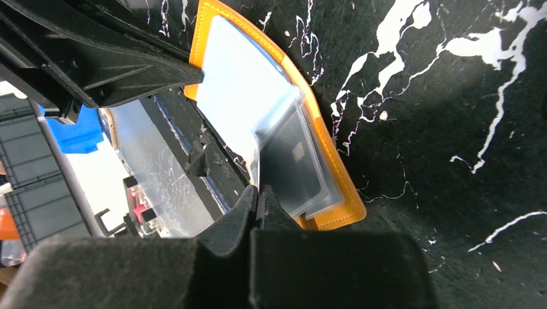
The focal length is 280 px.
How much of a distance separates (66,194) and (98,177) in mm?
311

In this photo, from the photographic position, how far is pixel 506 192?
105 millimetres

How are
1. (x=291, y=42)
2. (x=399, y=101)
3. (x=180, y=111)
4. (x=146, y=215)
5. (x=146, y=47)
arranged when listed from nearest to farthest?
(x=399, y=101) → (x=291, y=42) → (x=146, y=47) → (x=180, y=111) → (x=146, y=215)

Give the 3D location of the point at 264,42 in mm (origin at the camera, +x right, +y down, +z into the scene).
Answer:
(-5, -67, 161)

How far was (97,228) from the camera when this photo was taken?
1.941 m

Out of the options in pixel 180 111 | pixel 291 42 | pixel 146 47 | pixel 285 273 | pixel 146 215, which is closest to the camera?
pixel 285 273

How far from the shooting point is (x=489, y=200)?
0.362 ft

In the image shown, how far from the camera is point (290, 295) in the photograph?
29 millimetres

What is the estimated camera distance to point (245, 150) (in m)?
0.214

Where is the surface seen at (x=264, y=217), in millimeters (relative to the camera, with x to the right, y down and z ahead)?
(-3, 20, 95)

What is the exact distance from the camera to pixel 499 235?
0.367ft

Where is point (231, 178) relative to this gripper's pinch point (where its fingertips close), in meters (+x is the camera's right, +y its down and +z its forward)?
(-0.037, 0.005, 0.142)

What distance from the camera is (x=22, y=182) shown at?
75.93 inches

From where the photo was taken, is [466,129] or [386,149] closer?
[466,129]

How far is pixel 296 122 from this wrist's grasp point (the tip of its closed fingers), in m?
0.046

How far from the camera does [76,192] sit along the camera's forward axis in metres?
2.016

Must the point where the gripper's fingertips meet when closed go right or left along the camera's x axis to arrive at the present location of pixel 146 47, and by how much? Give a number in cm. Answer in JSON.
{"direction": "left", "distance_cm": 7.4}

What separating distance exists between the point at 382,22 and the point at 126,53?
148 millimetres

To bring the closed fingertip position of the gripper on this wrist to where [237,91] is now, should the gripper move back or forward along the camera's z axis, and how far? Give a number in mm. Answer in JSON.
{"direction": "forward", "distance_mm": 44}

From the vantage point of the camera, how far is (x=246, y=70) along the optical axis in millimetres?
177

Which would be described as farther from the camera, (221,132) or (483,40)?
(221,132)

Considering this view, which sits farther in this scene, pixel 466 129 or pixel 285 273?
pixel 466 129

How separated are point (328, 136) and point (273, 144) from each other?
1.67 inches

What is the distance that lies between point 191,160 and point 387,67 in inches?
9.72

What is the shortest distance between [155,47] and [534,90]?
0.195 meters

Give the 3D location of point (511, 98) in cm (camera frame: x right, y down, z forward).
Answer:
(8.1, -2.0, 9.4)

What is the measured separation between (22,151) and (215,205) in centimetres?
241.0
